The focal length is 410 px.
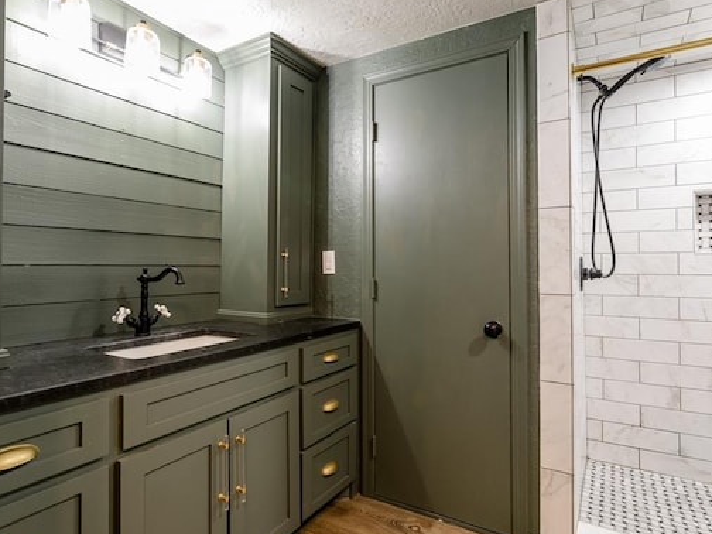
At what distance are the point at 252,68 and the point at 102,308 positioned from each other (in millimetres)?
1378

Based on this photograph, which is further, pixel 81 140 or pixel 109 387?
pixel 81 140

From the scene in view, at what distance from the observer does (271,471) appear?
1655 mm

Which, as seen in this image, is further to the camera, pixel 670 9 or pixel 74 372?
pixel 670 9

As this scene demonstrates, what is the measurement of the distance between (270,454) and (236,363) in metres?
0.43

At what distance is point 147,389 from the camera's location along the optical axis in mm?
1242

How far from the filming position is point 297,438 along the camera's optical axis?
5.83ft

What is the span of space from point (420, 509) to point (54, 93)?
7.89 ft

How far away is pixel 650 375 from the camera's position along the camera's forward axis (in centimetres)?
222

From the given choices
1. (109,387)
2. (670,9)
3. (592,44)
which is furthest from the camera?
(592,44)

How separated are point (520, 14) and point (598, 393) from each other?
211 cm

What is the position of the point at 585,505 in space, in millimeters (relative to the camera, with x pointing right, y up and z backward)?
(1118, -1155, -1919)

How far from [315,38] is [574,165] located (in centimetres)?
142

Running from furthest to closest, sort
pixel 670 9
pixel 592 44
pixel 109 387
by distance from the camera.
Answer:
pixel 592 44 > pixel 670 9 > pixel 109 387

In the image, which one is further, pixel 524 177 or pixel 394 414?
pixel 394 414

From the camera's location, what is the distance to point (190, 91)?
199 centimetres

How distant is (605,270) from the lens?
235 cm

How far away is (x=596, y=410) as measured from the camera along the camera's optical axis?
2.37 meters

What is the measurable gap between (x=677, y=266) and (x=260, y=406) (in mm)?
2289

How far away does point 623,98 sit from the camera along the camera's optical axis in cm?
227

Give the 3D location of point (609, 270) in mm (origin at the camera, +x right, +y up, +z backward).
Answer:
(1515, -21, -2330)

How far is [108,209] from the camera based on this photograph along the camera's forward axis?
5.95 feet

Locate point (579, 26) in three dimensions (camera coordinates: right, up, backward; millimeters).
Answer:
(1040, 1117, -1807)
